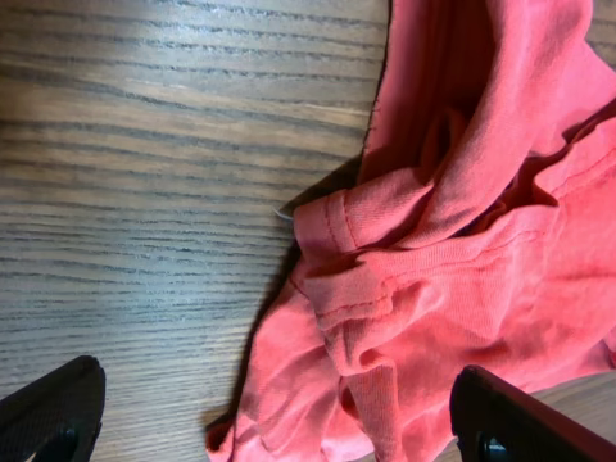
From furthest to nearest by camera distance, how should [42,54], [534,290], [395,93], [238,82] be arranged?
1. [534,290]
2. [395,93]
3. [238,82]
4. [42,54]

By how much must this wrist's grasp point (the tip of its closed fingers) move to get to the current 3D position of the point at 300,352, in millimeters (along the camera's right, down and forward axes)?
(4, 14, 71)

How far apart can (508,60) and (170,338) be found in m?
0.14

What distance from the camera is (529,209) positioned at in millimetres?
150

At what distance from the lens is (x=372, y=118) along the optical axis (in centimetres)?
14.1

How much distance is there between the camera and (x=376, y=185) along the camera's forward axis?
132 mm

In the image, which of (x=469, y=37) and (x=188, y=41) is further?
(x=469, y=37)

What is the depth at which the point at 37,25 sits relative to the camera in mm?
93

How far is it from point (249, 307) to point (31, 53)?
0.344ft

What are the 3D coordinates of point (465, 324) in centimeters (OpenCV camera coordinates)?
(6.0, 3.5, 16.2)

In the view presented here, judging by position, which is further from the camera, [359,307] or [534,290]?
[534,290]

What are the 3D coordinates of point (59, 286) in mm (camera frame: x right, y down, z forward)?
(-77, 17, 123)

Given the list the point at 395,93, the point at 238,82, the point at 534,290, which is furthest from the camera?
the point at 534,290

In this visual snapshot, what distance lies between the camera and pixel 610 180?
6.98 inches

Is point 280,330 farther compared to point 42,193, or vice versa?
point 280,330

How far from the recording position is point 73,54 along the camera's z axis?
9.8 cm

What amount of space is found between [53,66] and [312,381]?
14.0 cm

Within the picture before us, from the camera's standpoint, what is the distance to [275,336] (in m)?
0.16

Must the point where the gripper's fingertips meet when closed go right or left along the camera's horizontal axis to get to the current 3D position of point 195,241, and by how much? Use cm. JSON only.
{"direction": "left", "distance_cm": 3.0}

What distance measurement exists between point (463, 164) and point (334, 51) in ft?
0.17

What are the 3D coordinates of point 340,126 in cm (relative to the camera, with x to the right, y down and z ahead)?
(1.1, -3.4, 13.8)

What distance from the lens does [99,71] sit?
0.335 feet

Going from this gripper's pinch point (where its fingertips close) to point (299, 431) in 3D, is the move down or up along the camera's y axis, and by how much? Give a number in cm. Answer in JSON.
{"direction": "down", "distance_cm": 5.3}

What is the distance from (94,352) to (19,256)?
44 mm

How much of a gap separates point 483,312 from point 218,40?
0.429 feet

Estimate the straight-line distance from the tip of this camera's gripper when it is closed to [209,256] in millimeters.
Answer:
58

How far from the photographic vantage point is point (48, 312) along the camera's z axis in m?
0.13
